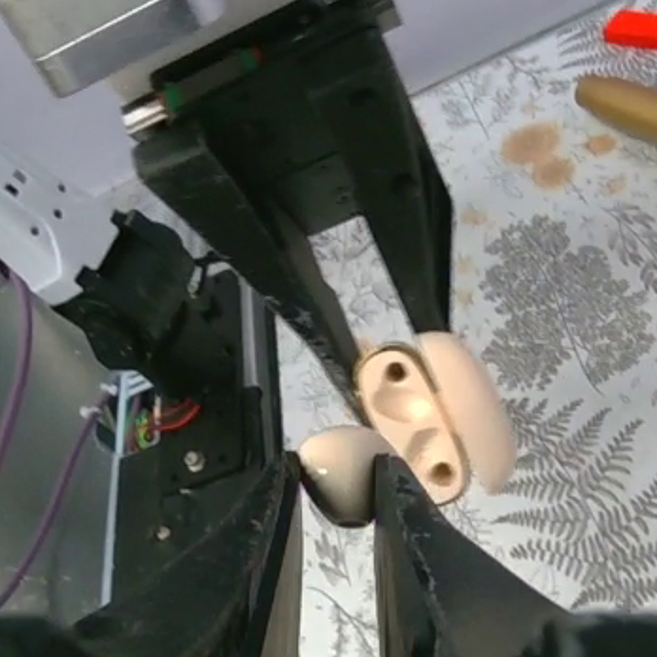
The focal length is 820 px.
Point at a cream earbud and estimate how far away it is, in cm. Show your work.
Position in the image: (338, 454)
Edge pixels: (325, 516), (351, 425)
Apparent span = √((351 - 325)² + (516 - 425)²) = 95 px
Actual span ≈ 1.6 cm
Depth = focal length · actual span / apparent span = 820 · 1.6 / 95 = 13.8 cm
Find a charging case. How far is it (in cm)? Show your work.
Position in the image: (427, 393)
Edge pixels: (402, 343), (469, 479)
Apparent span = √((469 - 402)² + (479 - 343)²) = 152 px
Actual span ≈ 4.7 cm
Depth = focal length · actual span / apparent span = 820 · 4.7 / 152 = 25.4 cm
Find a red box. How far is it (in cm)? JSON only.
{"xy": [639, 29], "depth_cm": 62.5}
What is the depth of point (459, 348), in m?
0.235
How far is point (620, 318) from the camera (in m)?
0.504
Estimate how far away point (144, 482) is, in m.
0.604
